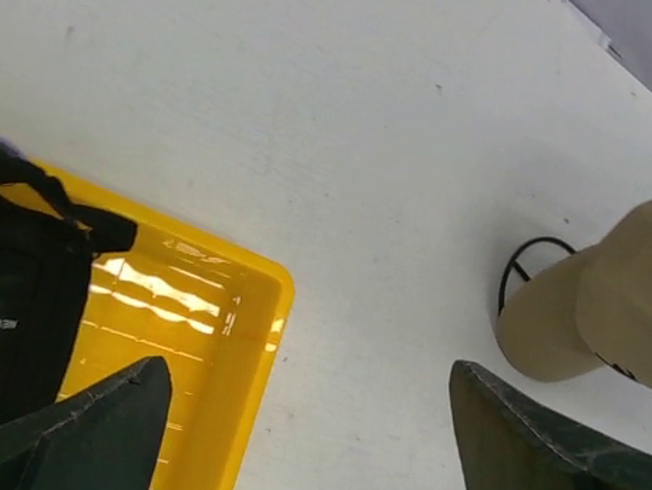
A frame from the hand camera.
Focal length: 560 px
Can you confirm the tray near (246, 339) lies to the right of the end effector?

nope

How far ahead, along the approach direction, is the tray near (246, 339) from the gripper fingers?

14.7 centimetres

